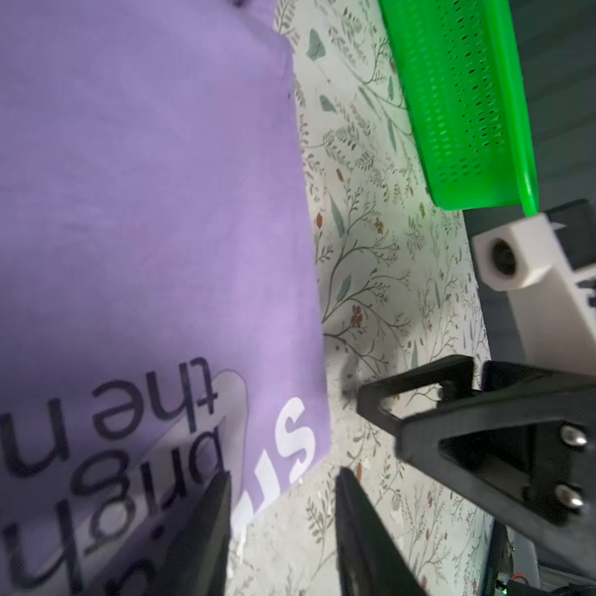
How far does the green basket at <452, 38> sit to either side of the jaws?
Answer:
Right 170 millimetres.
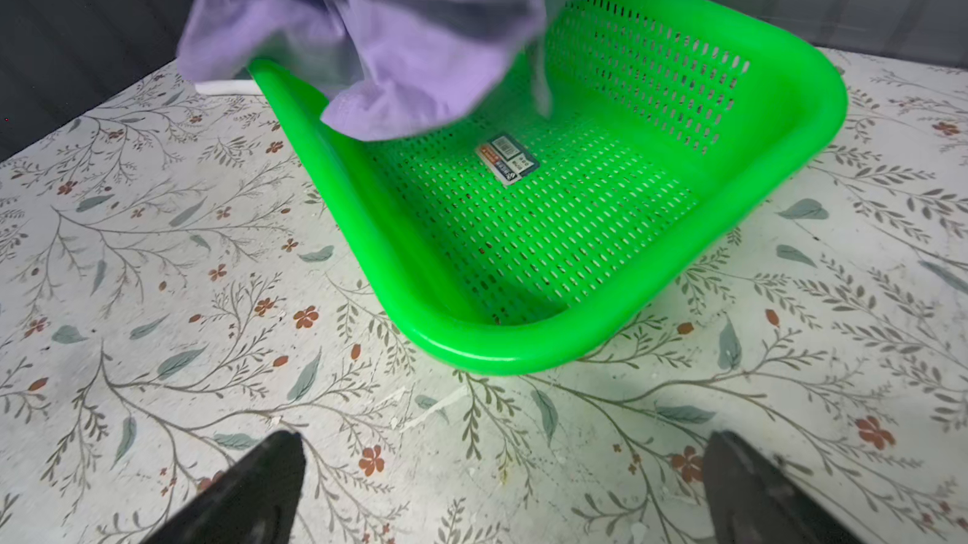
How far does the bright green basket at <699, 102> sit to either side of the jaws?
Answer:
Right 141 millimetres.
